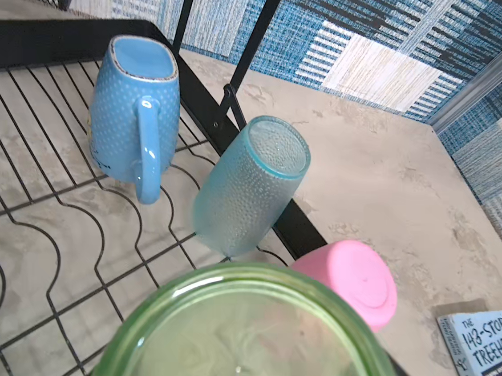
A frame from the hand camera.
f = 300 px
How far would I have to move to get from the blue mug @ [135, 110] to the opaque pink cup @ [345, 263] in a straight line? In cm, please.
18.9 cm
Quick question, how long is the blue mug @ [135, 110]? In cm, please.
11.8 cm
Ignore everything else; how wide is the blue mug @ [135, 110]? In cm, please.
7.2 cm
